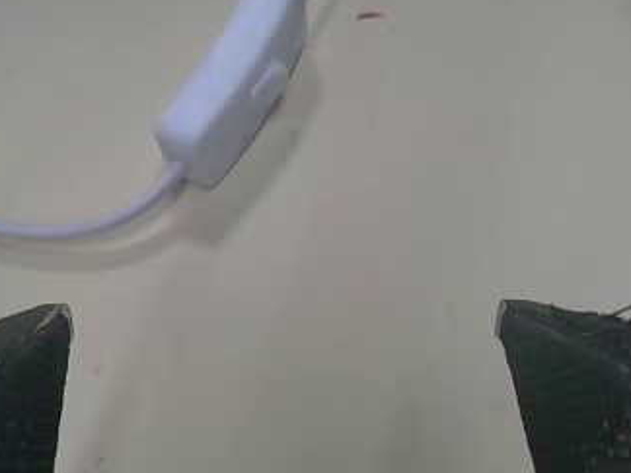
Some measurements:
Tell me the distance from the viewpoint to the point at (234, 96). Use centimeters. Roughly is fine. I'd say 19cm.
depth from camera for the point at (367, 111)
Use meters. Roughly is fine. The point at (367, 111) sits about 0.21m away.
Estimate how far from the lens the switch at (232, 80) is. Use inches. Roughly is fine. Maybe 7in.
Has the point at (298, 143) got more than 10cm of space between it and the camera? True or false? True.
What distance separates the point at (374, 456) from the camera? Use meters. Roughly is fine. The point at (374, 456) sits about 0.16m away.
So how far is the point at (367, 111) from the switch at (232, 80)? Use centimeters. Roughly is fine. About 4cm, straight-line.
